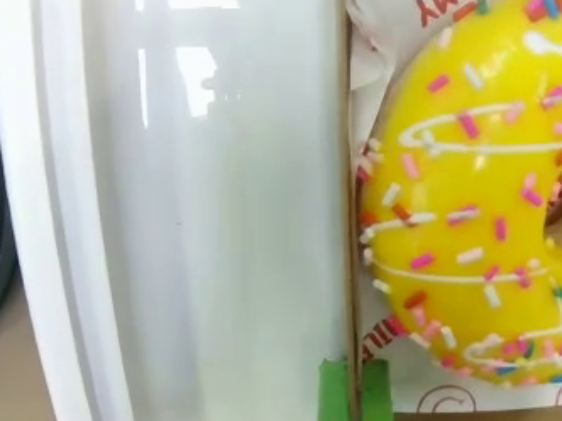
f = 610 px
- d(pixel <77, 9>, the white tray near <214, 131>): 4 cm
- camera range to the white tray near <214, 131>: 13 cm
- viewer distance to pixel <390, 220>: 12 cm
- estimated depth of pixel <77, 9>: 11 cm
